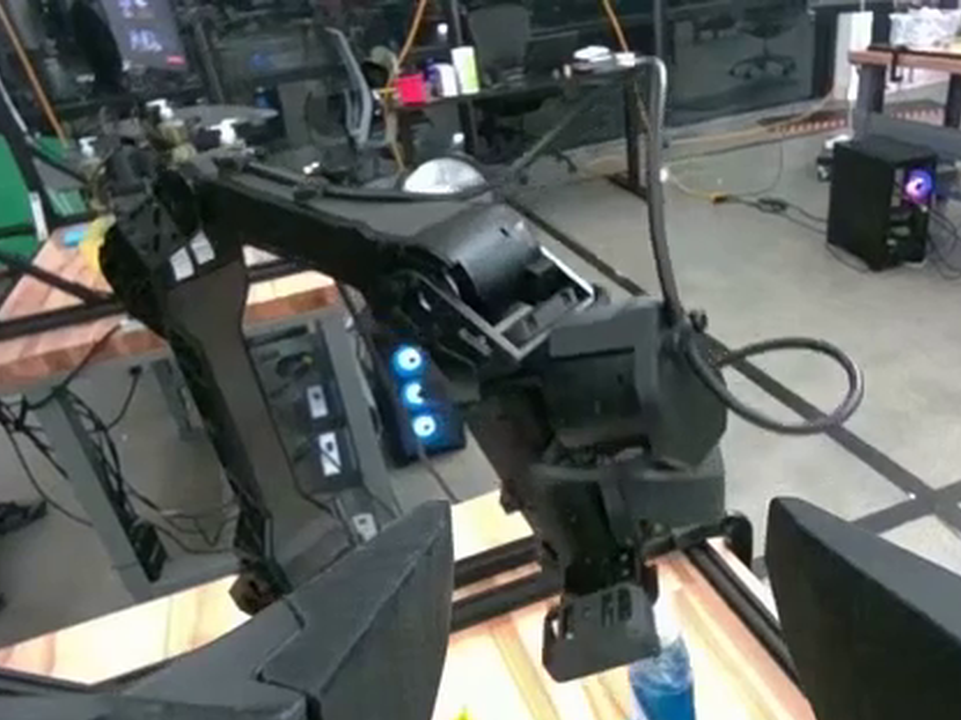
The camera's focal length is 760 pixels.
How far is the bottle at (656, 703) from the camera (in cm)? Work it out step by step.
Physical size ≈ 4.0 cm
Opposite edges: (633, 706), (693, 700)
Size in the image = √((693 - 633)² + (706 - 700)²) = 60 px
Depth = focal length × physical size / size in the image = 760 × 4.0 / 60 = 50.7 cm
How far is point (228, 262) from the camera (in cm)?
49.9
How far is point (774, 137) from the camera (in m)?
5.516
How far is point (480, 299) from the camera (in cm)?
34.8
